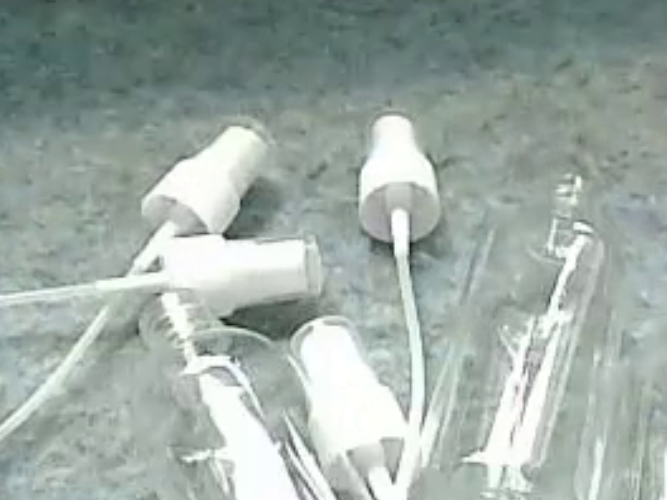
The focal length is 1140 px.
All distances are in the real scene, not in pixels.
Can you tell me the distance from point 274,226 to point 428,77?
0.287 feet

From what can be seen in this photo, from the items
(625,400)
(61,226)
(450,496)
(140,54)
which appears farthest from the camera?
(140,54)

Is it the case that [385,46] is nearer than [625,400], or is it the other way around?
[625,400]

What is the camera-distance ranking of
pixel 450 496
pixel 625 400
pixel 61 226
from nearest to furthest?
pixel 450 496
pixel 625 400
pixel 61 226

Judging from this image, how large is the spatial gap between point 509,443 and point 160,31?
19.3 centimetres

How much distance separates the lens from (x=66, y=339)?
0.300 m

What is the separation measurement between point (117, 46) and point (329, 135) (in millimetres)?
80

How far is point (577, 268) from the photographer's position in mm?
330

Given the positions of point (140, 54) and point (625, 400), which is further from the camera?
point (140, 54)

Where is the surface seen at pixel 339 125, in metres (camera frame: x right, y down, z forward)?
(0.002, -0.039, 0.367)

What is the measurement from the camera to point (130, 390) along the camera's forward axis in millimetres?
290

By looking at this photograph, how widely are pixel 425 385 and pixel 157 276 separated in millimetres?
75

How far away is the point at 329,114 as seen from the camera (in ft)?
1.215

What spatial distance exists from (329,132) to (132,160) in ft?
0.204

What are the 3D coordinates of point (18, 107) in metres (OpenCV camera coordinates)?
(-0.098, -0.044, 0.363)

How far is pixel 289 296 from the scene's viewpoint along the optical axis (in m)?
0.305

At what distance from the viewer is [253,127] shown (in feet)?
1.193

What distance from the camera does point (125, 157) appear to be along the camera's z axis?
0.351 m

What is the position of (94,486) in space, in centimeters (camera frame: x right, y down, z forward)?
(-5.7, 5.7, 27.0)

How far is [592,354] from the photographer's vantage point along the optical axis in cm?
30.7

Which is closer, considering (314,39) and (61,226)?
(61,226)

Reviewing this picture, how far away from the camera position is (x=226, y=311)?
11.77 inches

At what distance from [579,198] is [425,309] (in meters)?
0.069
